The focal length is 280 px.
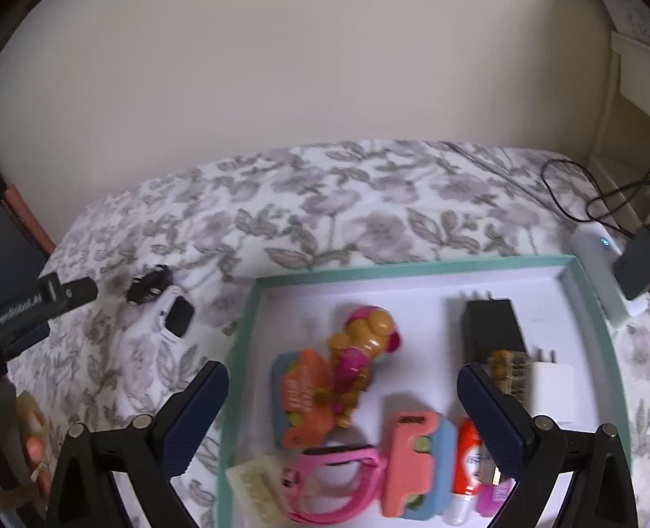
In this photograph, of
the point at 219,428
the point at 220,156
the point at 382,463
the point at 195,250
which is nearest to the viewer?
the point at 382,463

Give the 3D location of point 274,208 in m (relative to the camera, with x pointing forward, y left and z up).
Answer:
(0.330, 0.062, 0.069)

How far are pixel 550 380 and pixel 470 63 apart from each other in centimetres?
41.1

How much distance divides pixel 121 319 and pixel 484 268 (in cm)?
40.0

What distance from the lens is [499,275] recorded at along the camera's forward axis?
0.196 m

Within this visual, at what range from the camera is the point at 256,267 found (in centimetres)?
26.8

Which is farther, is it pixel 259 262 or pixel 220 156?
pixel 220 156

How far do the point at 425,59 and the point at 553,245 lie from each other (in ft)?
0.999

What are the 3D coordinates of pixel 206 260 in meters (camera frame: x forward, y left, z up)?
(0.292, 0.134, 0.006)

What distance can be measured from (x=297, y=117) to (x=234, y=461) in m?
0.452

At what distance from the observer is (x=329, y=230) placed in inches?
11.16

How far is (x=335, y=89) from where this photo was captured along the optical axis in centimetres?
35.9

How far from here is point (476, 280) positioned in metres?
0.203

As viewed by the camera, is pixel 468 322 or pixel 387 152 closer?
pixel 468 322

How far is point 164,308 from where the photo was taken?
0.225 meters

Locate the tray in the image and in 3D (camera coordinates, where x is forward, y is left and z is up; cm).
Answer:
[242, 370], at (18.5, 6.2, -7.7)

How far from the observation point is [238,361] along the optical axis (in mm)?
185

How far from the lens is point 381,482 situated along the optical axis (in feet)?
0.400
